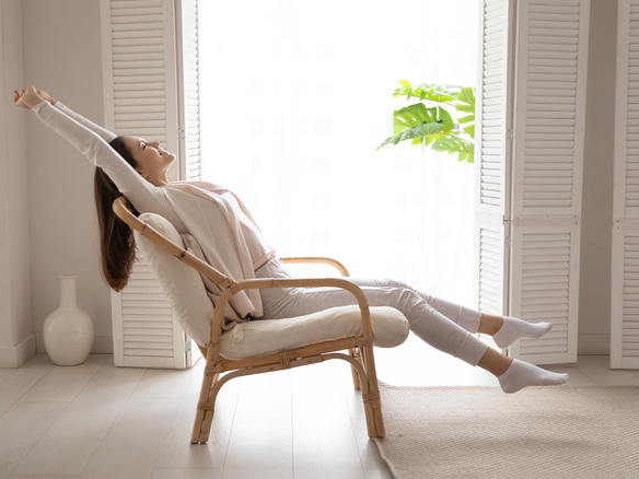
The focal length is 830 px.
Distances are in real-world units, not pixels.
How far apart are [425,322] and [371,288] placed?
10.4 inches

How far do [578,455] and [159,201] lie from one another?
5.92 ft

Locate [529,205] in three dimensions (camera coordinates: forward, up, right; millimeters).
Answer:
(4084, 167, 1017)

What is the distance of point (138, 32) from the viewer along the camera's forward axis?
4.00 m

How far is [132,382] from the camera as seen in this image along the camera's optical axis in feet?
12.8

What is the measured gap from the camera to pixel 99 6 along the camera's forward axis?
4.26m

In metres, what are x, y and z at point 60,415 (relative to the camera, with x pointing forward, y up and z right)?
(3.41, -0.72, -1.06)

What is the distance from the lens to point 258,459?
2.94 meters

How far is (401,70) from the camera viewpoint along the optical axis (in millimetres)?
5917

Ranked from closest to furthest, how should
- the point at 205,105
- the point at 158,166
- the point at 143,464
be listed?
the point at 143,464 → the point at 158,166 → the point at 205,105

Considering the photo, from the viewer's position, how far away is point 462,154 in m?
5.80

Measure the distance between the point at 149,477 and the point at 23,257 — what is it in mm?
1946

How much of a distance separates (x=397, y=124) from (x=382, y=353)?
189cm

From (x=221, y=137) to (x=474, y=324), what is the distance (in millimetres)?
2907

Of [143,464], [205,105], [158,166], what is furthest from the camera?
[205,105]

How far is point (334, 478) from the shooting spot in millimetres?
2758

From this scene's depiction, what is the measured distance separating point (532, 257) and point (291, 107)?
91.7 inches

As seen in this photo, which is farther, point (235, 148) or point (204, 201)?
point (235, 148)

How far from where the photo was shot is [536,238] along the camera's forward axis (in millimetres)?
4101

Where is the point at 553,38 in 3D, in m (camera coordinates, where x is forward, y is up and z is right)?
(4.02, 0.96, 1.12)

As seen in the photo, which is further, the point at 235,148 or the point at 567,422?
the point at 235,148

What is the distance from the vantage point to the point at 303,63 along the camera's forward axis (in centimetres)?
580
